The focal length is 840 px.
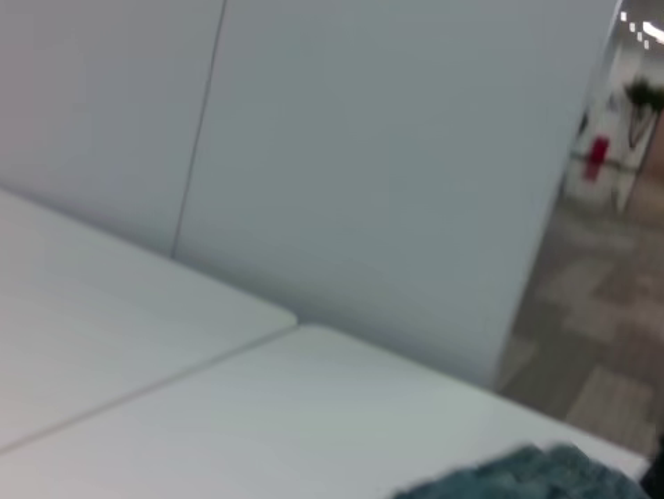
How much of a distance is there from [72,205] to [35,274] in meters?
0.247

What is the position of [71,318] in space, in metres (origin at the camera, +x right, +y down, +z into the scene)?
(-0.227, 0.061, 0.730)

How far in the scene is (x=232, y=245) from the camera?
96.0 centimetres

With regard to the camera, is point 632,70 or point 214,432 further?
point 632,70

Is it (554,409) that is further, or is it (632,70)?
(632,70)

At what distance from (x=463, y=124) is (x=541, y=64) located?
89 millimetres

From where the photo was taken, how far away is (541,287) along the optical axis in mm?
3825

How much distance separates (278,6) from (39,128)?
354 mm

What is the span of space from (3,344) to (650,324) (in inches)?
133.17

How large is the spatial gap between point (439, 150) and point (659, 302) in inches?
136.88

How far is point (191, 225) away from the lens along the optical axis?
97.8 centimetres

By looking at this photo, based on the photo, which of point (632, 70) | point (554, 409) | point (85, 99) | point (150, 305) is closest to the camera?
point (150, 305)

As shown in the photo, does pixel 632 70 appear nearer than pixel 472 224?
No

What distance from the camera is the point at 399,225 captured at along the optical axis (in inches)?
34.65

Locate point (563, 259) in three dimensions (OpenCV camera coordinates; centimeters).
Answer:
(118.1, 5.1, 441.3)

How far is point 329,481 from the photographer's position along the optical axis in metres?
0.575

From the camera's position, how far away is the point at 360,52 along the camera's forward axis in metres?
0.874

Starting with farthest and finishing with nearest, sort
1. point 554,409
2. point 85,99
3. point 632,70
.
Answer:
point 632,70 > point 554,409 > point 85,99

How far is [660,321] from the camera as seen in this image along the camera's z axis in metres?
3.709

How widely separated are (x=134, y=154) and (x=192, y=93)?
0.108m

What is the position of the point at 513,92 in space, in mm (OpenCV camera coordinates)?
(172, -149, 821)

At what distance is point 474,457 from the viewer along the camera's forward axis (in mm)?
669

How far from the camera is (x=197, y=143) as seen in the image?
961 millimetres
